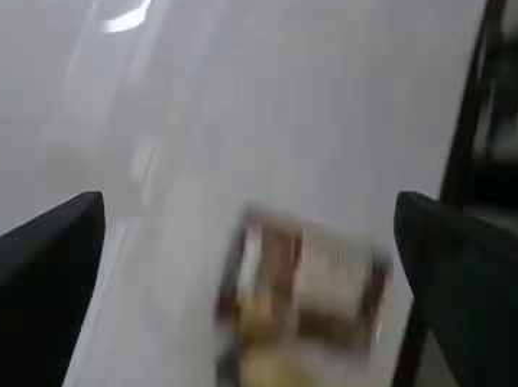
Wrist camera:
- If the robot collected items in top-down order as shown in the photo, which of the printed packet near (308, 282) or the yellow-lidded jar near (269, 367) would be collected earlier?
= the printed packet
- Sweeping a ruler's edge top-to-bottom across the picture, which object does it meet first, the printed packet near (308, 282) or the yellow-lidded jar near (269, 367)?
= the printed packet
